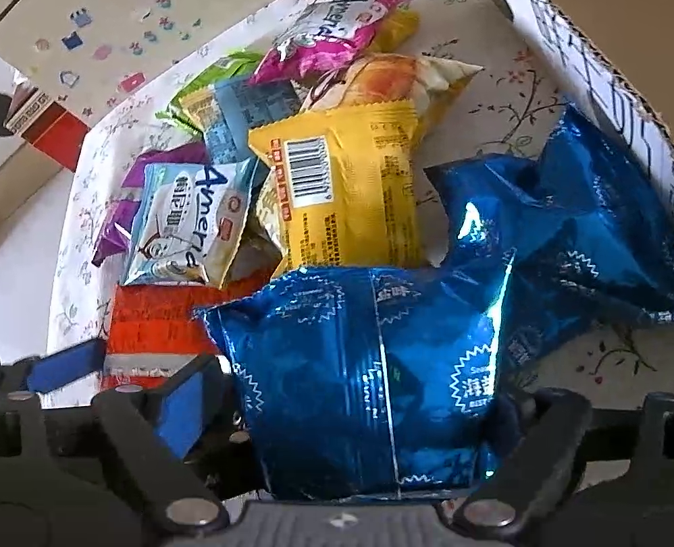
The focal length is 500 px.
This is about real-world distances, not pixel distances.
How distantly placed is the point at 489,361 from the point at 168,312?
167mm

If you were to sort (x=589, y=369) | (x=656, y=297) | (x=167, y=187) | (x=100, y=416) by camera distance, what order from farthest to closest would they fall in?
(x=167, y=187) > (x=589, y=369) > (x=656, y=297) > (x=100, y=416)

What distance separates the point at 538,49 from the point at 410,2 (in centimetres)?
11.8

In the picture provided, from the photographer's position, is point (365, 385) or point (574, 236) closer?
point (365, 385)

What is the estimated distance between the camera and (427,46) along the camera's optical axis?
261mm

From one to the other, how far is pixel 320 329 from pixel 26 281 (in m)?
1.085

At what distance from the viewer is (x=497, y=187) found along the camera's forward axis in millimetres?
159

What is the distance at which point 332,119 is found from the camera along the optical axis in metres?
0.191

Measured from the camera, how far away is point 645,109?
0.386 feet

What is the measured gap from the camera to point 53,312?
0.343 meters

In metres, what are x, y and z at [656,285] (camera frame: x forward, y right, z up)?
(0.135, 0.100, -0.005)

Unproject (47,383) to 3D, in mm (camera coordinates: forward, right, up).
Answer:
(220, -146, -57)

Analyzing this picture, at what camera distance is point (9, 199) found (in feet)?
3.590

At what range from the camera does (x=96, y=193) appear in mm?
375

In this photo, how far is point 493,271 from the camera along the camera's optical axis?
0.117 meters

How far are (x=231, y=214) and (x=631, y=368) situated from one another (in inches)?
6.98

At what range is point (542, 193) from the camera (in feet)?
0.527

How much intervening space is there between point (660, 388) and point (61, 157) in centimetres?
77.5

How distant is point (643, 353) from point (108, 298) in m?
0.299

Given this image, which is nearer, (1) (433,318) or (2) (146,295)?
(1) (433,318)

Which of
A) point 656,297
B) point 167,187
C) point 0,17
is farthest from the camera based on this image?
point 0,17

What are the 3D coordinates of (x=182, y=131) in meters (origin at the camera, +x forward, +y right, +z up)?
(0.349, -0.115, 0.104)
